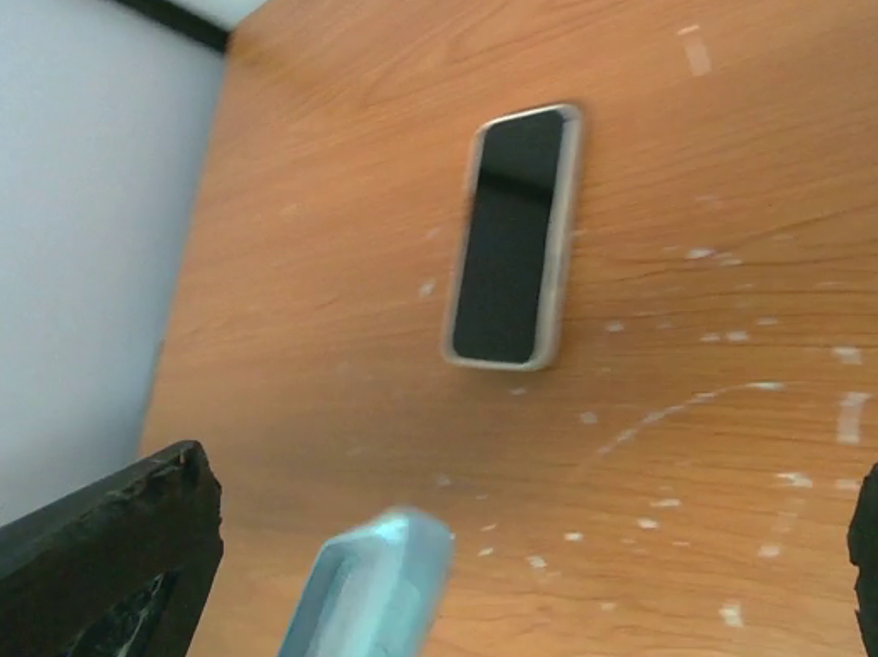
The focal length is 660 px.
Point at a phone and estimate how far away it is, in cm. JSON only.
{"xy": [505, 306], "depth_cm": 36.5}
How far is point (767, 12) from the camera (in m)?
0.318
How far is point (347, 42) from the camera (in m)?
0.598
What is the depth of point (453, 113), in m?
0.462
